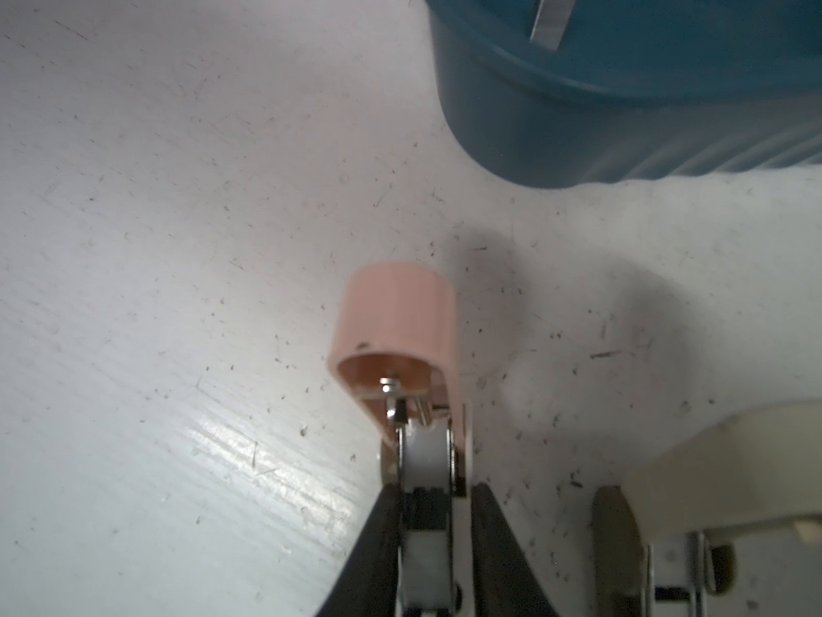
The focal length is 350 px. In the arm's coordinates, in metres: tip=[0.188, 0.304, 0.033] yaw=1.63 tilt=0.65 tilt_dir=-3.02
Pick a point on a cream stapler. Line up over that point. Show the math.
Cream stapler: pixel (777, 481)
Going straight down, the gripper lands at: (432, 501)
Error right in the picture ~ 0.058 m
Error up in the picture ~ 0.016 m
Picture right, in the arm's axes = (cos(yaw), sin(yaw)) = (cos(1.63), sin(1.63)) = (-0.059, 0.998)
Picture up, in the arm's axes = (-sin(yaw), cos(yaw)) = (-0.998, -0.059)
Move = error right * picture right + error up * picture up = 0.058 * (-0.059, 0.998) + 0.016 * (-0.998, -0.059) = (-0.019, 0.057) m
Target = tip + move = (0.188, 0.304) + (-0.019, 0.057) = (0.169, 0.361) m
Length of the move = sqrt((-0.019)**2 + 0.057**2) = 0.060 m
Lined up before the move (within 0.02 m)? 0.060 >= 0.02, so no
